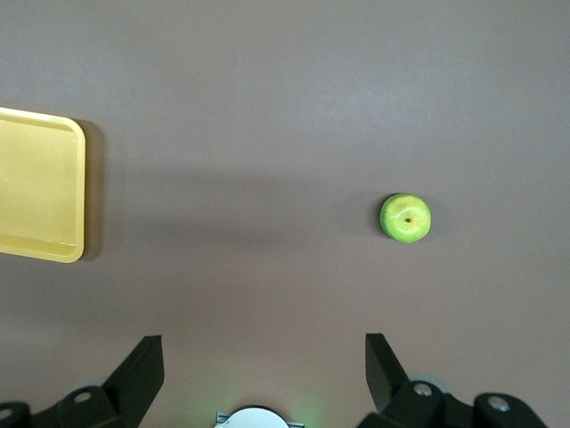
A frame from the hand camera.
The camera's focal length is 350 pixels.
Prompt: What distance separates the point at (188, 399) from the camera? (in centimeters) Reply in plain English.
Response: The estimated depth of the point at (188, 399) from the camera is 72.4 cm.

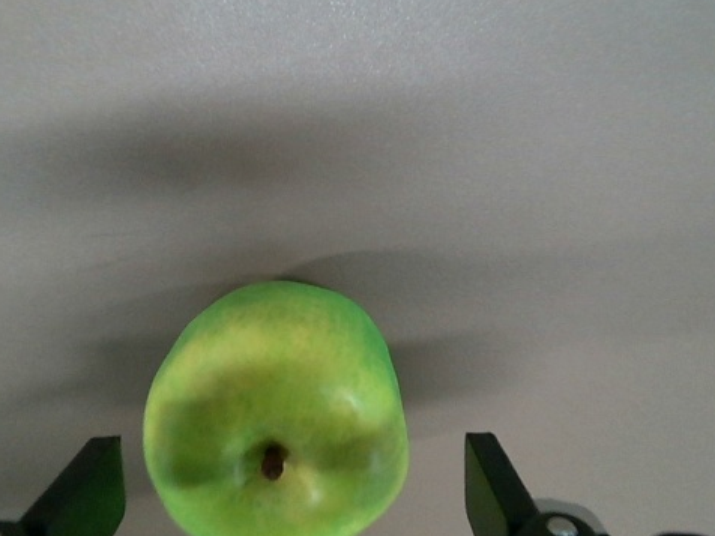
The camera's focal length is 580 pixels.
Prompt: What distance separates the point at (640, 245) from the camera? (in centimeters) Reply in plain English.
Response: The estimated depth of the point at (640, 245) from the camera is 21.7 cm.

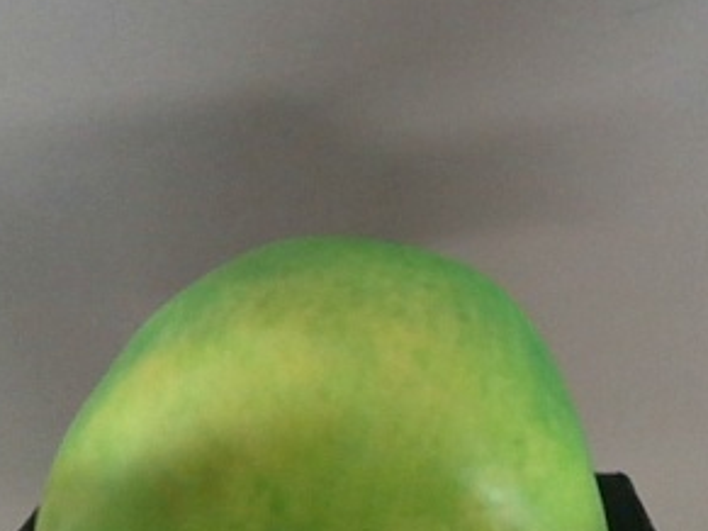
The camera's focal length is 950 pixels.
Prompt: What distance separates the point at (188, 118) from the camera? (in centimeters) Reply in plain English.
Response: The estimated depth of the point at (188, 118) from the camera is 30.5 cm.

